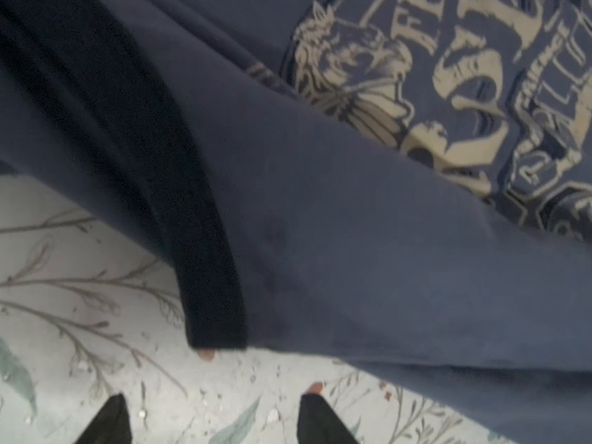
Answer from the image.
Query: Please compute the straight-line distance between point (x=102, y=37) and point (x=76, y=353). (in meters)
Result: about 0.090 m
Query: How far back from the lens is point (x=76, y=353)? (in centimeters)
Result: about 10.2 cm
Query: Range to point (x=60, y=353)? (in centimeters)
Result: about 10.0 cm
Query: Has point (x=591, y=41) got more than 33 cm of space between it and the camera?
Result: no
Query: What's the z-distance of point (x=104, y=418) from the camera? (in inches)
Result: about 2.7 in
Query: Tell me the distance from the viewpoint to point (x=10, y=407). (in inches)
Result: about 3.8 in
